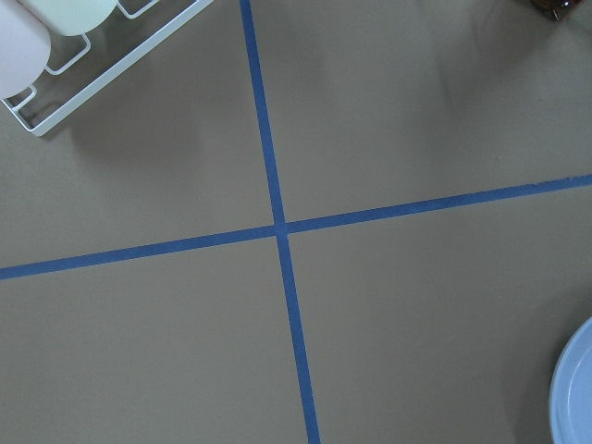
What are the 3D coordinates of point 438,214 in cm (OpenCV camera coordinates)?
(12.7, -0.9, 38.4)

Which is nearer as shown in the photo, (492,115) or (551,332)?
(551,332)

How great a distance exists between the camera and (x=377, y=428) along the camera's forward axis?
359 millimetres

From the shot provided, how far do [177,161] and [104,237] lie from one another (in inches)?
3.63

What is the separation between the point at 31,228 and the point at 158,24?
8.65 inches

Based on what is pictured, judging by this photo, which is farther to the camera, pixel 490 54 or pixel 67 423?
pixel 490 54

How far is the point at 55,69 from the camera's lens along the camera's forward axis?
1.301 ft

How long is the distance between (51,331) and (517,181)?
43.0 centimetres

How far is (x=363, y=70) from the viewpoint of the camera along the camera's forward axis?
40.2cm

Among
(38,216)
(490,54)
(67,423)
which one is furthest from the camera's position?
(490,54)

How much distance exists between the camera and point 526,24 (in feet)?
1.346

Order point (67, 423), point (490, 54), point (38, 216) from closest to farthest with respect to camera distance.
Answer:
1. point (67, 423)
2. point (38, 216)
3. point (490, 54)

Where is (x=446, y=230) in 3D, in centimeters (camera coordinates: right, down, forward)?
(13.3, 0.6, 38.2)

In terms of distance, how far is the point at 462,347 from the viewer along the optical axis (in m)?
0.369

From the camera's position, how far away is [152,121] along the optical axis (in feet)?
1.289

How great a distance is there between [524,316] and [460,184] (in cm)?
12.8

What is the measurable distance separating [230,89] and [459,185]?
0.226 metres

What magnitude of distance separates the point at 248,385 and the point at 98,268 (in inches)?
6.45

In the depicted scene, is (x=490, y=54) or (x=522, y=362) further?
(x=490, y=54)

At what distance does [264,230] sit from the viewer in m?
0.380

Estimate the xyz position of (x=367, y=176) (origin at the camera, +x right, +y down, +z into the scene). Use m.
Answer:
(0.064, -0.044, 0.388)

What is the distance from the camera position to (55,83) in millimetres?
395

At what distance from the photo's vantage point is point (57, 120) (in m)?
0.391
